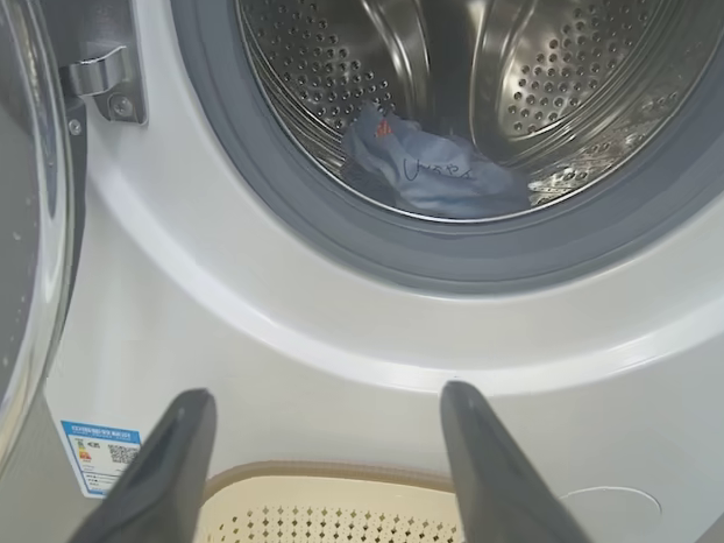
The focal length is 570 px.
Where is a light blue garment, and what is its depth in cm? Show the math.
Position in the image: (451, 185)
Edges: (344, 139), (523, 208)
Span in pixels = √((523 - 344)² + (208 - 139)²) = 192 px
Actual span ≈ 14.9 cm
Distance = focal length · actual span / span in pixels = 570 · 14.9 / 192 = 44.2 cm
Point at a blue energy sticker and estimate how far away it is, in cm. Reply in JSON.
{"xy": [104, 448], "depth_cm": 47.2}
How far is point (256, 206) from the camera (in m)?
0.340
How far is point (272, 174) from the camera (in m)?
0.329
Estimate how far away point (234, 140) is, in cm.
31.7
